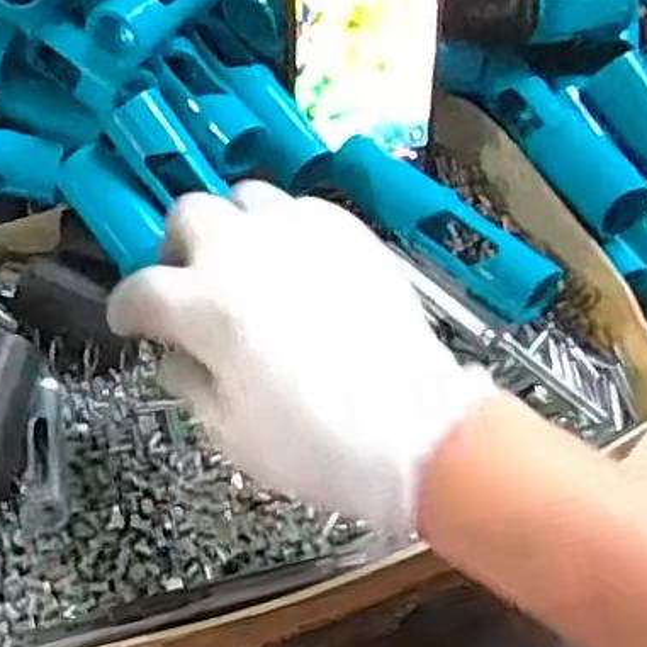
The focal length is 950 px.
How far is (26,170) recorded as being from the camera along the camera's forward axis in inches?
16.83

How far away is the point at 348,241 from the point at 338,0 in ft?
0.55

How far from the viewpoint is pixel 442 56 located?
488 millimetres

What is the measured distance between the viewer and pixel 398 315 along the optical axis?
0.33 m

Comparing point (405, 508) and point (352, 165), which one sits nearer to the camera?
point (405, 508)

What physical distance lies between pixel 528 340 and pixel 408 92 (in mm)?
142

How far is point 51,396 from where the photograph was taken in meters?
0.39

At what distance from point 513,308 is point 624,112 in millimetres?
144

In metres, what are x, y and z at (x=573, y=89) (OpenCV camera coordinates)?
(0.126, -0.119, 0.502)

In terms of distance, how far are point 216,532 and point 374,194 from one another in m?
0.18

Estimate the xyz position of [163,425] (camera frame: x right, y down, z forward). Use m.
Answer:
(-0.067, 0.043, 0.394)

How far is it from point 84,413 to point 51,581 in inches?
3.14

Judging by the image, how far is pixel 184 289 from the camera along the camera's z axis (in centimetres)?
30.6

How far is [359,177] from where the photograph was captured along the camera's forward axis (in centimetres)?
45.2

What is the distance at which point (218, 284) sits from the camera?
305mm

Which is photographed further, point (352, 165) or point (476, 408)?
point (352, 165)

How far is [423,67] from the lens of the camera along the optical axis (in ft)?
1.58

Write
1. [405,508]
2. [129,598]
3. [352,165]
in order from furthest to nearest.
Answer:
1. [352,165]
2. [129,598]
3. [405,508]

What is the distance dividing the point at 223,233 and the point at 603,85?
262mm

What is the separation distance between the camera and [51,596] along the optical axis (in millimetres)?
339

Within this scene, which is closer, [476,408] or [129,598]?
[476,408]

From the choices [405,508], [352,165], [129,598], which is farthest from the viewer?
[352,165]

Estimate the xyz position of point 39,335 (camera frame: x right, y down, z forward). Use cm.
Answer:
(-13.1, 0.6, 43.1)
